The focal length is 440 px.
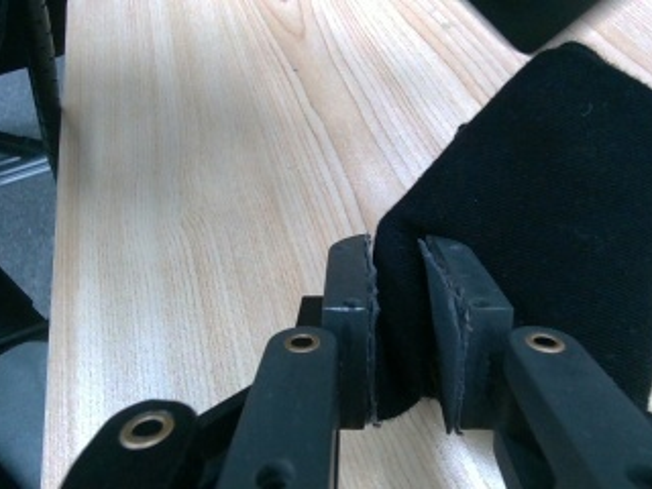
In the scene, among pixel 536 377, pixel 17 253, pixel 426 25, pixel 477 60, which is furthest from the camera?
pixel 17 253

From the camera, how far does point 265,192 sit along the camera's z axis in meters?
0.181

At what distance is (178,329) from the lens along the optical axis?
0.153 m

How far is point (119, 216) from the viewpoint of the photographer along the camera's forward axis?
0.186 meters

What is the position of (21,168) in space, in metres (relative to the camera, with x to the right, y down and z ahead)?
(-0.792, -0.200, 1.209)

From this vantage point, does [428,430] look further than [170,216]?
No

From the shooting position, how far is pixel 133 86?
23.5 cm

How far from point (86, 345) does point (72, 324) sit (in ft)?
0.037

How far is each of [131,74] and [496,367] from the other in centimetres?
24.1

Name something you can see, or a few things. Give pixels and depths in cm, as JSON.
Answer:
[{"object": "black cloth", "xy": [559, 204], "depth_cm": 8.9}]

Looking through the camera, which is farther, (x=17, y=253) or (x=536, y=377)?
(x=17, y=253)

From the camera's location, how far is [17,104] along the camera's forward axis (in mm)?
1382

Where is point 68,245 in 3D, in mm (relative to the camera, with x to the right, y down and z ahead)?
(-101, 0, 182)

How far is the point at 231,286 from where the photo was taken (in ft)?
0.520

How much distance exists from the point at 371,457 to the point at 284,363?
0.072 metres

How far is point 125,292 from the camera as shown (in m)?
0.165

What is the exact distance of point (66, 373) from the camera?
15.1 cm

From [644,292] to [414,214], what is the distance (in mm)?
49
